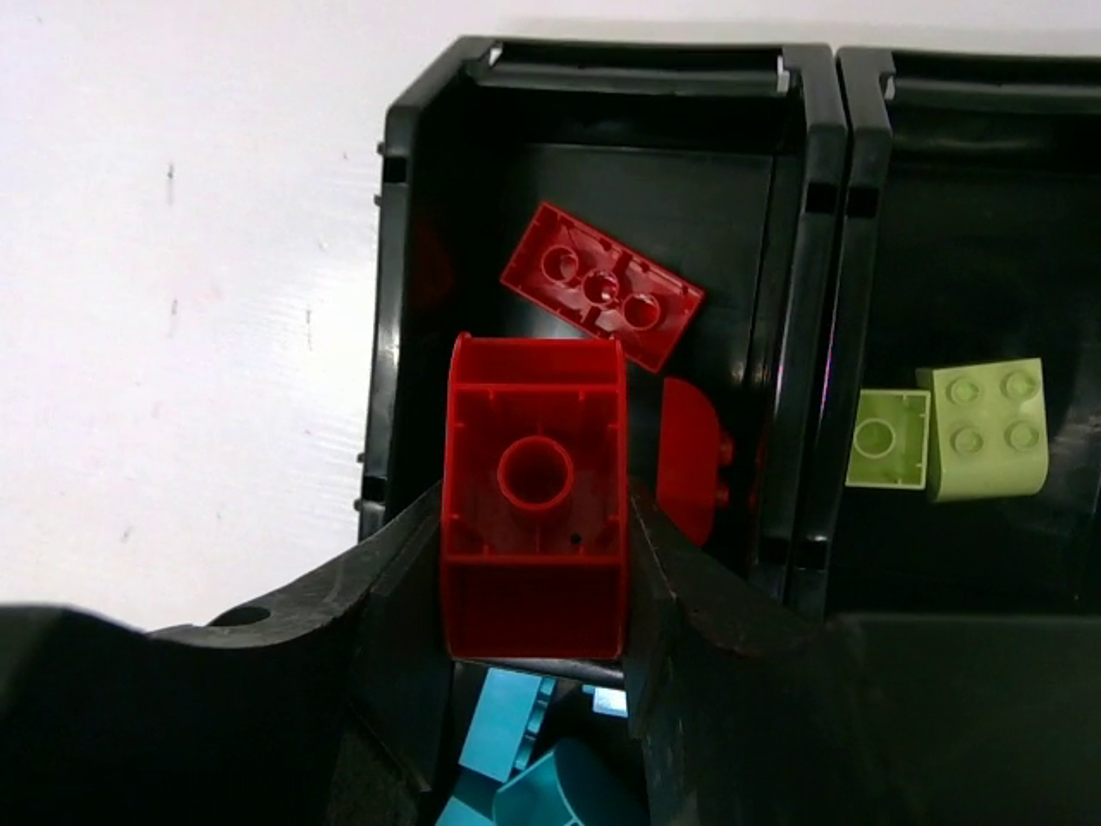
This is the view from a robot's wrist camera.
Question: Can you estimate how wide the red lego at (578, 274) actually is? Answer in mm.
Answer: 31 millimeters

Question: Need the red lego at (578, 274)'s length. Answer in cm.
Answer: 6.3 centimeters

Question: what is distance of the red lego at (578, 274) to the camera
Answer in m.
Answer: 0.230 meters

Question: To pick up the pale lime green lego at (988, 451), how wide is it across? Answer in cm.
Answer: 3.4 centimeters

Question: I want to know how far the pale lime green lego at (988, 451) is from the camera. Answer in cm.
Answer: 21.4 centimeters

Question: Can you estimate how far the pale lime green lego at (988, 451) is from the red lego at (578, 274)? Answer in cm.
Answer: 14.5 centimeters

